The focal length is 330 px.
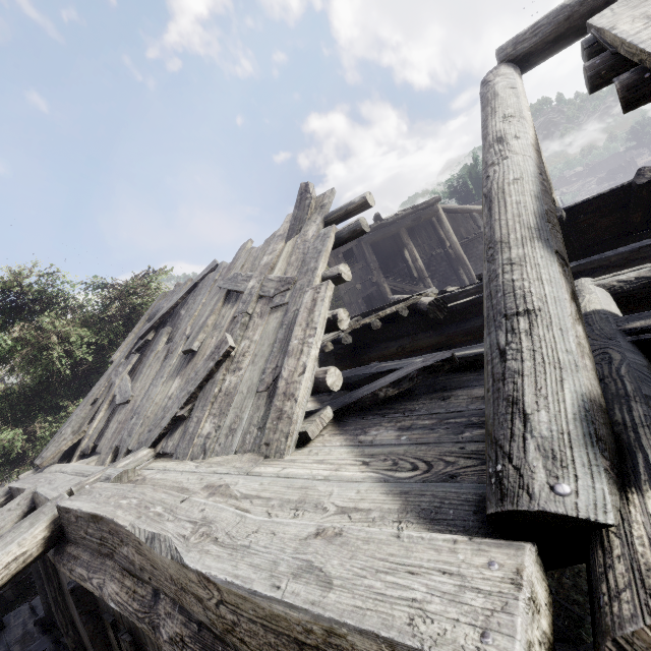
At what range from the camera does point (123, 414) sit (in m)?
5.81

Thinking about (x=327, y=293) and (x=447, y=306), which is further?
(x=447, y=306)

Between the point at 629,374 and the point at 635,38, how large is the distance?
2123 mm

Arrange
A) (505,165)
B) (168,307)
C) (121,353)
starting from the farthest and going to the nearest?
1. (121,353)
2. (168,307)
3. (505,165)

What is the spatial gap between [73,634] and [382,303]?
54.4 feet

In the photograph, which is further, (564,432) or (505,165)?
(505,165)

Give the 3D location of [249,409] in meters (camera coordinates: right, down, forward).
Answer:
(-0.81, 0.89, 3.46)

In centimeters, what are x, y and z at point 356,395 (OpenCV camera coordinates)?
(31, 69, 322)

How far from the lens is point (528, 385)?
4.23ft

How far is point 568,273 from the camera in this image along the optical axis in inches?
68.4

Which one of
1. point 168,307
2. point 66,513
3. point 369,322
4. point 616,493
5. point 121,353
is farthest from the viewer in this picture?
point 121,353

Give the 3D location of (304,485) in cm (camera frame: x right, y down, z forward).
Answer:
(-14, 106, 215)

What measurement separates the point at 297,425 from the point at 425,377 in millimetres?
1180

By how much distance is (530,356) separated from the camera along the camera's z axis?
1357mm

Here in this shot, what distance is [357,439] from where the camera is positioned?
2.52 meters

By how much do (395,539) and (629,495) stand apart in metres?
0.79

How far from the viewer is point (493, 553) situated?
1.05 meters

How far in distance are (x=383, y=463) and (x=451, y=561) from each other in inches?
38.1

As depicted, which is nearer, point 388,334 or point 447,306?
point 447,306

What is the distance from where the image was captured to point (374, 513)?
5.26 feet

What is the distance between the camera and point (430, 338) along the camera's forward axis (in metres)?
7.39

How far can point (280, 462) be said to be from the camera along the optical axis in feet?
8.71

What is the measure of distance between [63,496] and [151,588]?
2.16 meters
